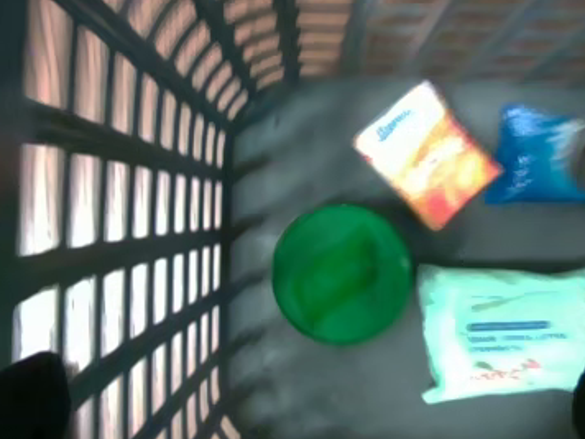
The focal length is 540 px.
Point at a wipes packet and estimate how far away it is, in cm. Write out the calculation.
Position in the image: (516, 324)
Edges: (527, 274), (532, 390)
Span in the image = √((532 - 527)² + (390 - 274)²) = 116 px
Physical span ≈ 6.9 cm
Depth = focal length × physical span / span in the image = 540 × 6.9 / 116 = 32.1 cm
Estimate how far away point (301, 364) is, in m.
0.335
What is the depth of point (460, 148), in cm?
31.0
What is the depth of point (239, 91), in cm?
29.6
